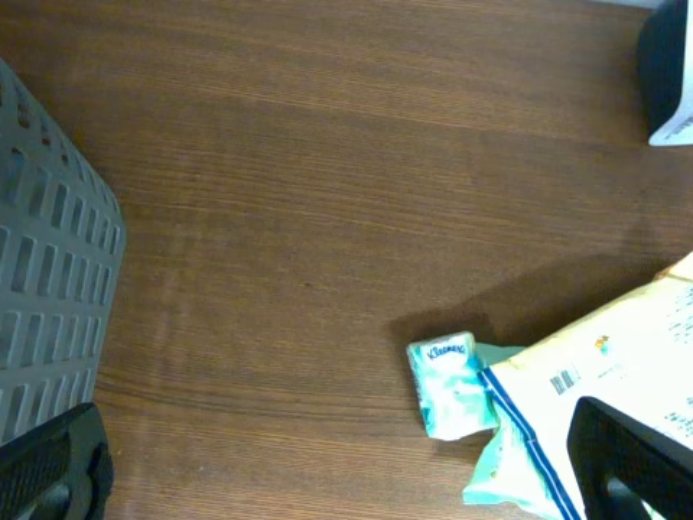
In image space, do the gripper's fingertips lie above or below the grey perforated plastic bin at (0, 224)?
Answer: The gripper's fingertips appear below the grey perforated plastic bin at (0, 224) in the camera image.
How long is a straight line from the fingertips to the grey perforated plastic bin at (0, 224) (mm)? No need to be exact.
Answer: I estimate 194 mm.
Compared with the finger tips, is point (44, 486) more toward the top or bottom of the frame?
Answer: Point (44, 486) is nearer the bottom of the frame than the finger tips.
